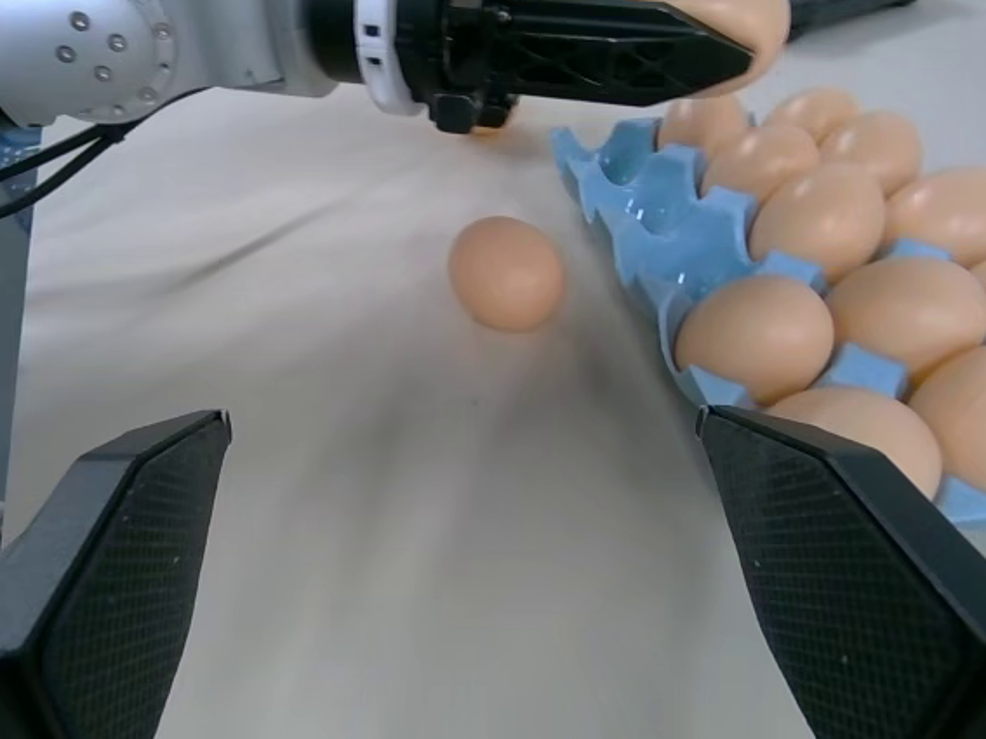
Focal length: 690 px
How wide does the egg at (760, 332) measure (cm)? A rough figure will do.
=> ~4 centimetres
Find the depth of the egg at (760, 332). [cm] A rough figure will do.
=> ~19 centimetres
